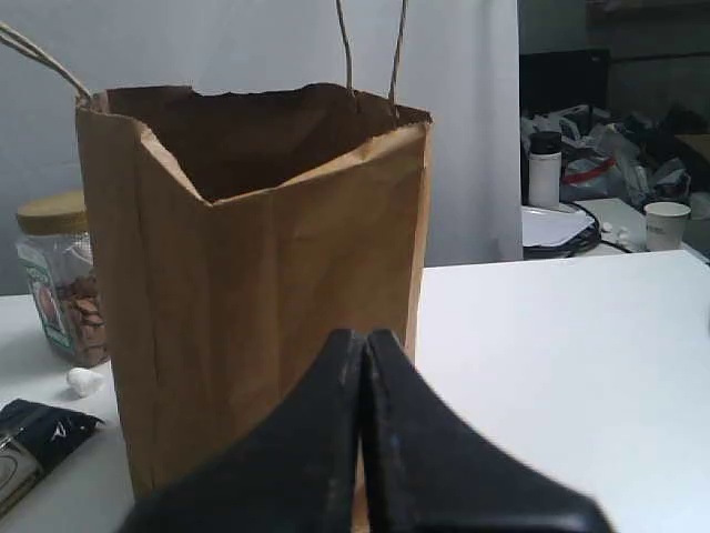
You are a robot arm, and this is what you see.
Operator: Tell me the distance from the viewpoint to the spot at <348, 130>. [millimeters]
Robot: 423 mm.
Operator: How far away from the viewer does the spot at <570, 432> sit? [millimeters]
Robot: 416 mm.
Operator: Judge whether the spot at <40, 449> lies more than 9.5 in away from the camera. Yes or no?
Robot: Yes.
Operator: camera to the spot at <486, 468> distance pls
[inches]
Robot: 2.5 in.
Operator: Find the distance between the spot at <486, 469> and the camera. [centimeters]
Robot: 6.4 cm.
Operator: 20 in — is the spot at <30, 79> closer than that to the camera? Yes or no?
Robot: No.
